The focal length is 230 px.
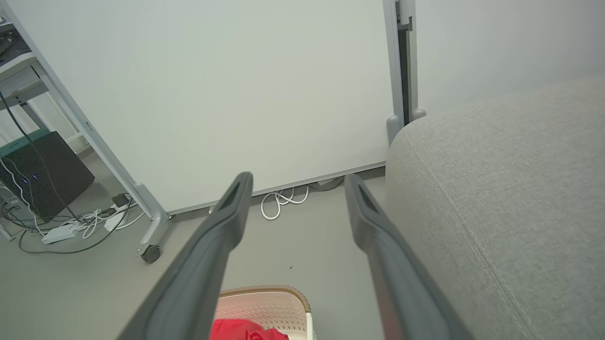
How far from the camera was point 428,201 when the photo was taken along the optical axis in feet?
1.010

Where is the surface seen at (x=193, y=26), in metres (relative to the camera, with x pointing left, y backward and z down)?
(0.277, -0.588, -0.373)

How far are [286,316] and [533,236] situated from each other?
44.2 centimetres

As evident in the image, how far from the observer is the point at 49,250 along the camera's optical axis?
1.123m

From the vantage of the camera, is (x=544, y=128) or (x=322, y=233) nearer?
(x=544, y=128)

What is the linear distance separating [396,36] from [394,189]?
43.1 cm

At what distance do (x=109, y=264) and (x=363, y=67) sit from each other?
118.3 centimetres

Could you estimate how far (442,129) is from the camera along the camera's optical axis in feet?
1.245

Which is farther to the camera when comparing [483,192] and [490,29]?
[490,29]

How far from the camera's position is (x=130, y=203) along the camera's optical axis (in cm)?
125.3

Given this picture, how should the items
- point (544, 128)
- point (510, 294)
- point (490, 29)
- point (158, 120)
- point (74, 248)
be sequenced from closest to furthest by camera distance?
point (510, 294)
point (544, 128)
point (490, 29)
point (158, 120)
point (74, 248)

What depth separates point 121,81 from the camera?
0.664 m

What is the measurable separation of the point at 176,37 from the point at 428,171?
2.243ft

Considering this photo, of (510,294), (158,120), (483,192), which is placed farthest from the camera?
(158,120)

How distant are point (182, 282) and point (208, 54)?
697mm

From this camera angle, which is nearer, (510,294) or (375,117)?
(510,294)

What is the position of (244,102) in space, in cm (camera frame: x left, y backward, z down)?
(16.7, -69.6, -20.3)

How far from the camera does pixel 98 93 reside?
2.235 feet

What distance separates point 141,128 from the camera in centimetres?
74.4

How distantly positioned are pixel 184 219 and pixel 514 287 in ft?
3.523

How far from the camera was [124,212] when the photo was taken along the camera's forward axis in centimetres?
118.2

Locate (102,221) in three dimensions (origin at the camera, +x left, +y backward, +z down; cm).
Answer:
(106.0, -120.6, 28.1)

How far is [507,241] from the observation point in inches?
8.04
